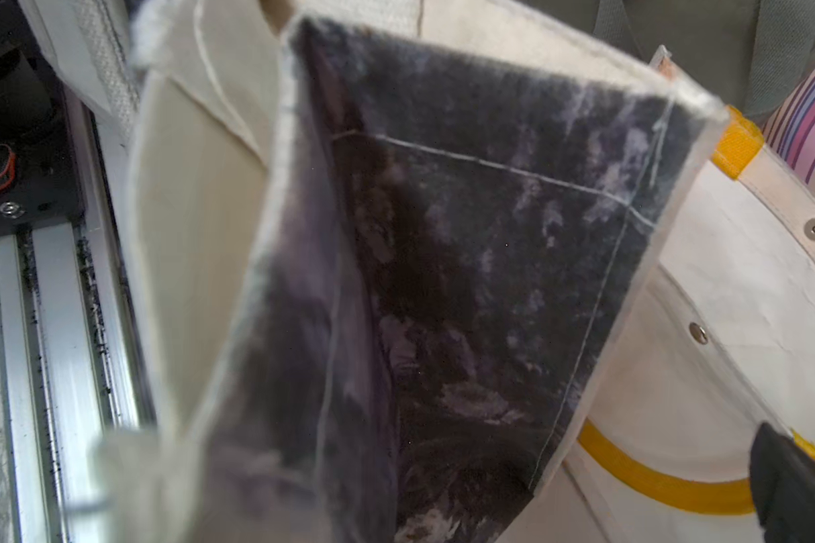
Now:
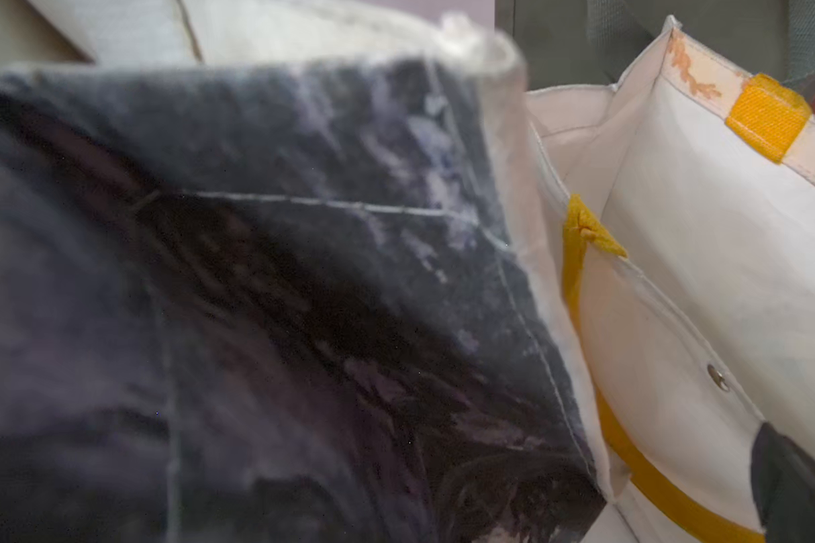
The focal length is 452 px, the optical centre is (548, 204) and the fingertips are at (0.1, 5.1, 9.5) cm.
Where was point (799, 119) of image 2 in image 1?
[755, 146]
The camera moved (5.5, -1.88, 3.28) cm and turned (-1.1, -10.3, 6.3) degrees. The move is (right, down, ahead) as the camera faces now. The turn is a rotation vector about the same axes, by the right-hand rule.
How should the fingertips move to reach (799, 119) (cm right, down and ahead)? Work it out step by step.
In image 1: (755, 146)
Lens distortion: small
With the camera's turn undone = (755, 146) rotated by (1.1, 10.3, -6.3) degrees = (855, 101)
Shift in x = 855 − 799 = 56 px
Pixels from centre = 855 − 548 = 307 px
Depth = (focal length × move right − pixels from centre × move ahead) ÷ shift = (452 × 5.5 − 307 × 3.28) ÷ 56 = (2486 − 1006.96) ÷ 56 = 1479.04 ÷ 56 = 26.4 cm
Right of the camera ≈ 14.7 cm
Down from the camera ≈ -4.6 cm
From the fingertips = (right, down, depth) − fingertips = (14.7, -4.6, 26.4) − (0.1, 5.1, 9.5) = (14.6, -9.7, 16.9) cm
Would closing now pinch that exact spot? no
